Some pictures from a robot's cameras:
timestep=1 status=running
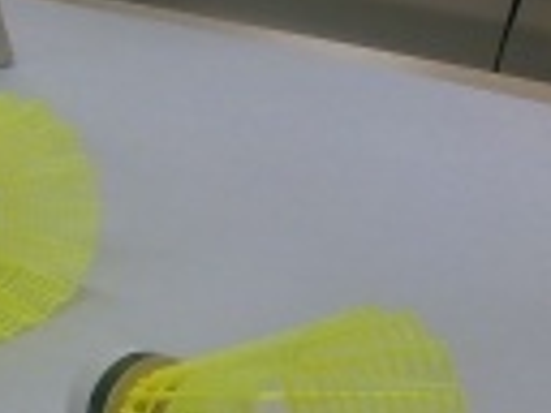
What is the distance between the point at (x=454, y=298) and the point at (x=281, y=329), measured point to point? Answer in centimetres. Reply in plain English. Close to 5.7 cm.
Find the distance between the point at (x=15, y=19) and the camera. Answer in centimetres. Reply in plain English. I'd say 53.8 cm.
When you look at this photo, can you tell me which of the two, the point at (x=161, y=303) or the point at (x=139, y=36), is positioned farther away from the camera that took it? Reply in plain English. The point at (x=139, y=36), by depth.
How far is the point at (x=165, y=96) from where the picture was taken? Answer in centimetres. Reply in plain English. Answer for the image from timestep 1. 42.9 cm from the camera.
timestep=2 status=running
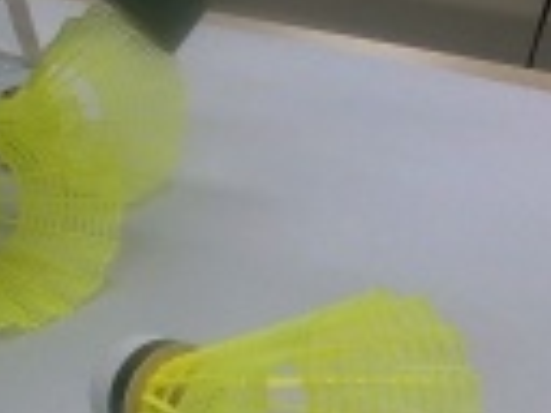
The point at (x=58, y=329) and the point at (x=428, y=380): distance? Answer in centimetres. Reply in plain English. The distance is about 11.3 cm.
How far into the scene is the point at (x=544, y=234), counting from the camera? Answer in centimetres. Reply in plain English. About 32.1 cm.
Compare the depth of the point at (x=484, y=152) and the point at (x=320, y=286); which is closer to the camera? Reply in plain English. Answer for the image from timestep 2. The point at (x=320, y=286) is in front.
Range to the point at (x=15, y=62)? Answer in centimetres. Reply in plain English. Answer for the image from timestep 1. 46.5 cm from the camera.
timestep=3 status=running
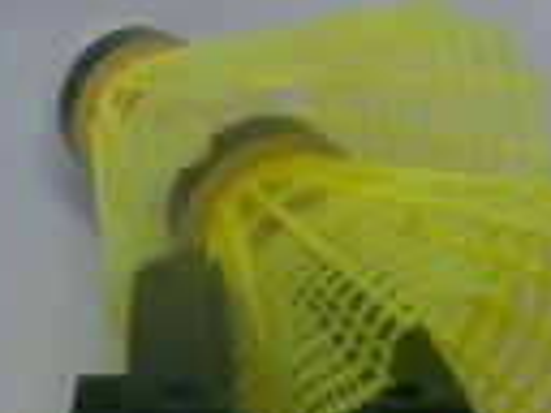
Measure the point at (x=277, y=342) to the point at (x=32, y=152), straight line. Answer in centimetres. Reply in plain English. About 9.2 cm.
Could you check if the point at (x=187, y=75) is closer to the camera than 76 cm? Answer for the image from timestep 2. yes
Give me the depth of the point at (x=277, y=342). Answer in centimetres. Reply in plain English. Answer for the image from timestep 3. It's 9.6 cm away.
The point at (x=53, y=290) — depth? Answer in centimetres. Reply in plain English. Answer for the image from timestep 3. It's about 15.2 cm away.
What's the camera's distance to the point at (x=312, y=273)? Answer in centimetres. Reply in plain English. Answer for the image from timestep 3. I'd say 10.0 cm.
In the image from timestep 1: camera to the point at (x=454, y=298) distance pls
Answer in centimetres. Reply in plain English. It's 28.4 cm away.
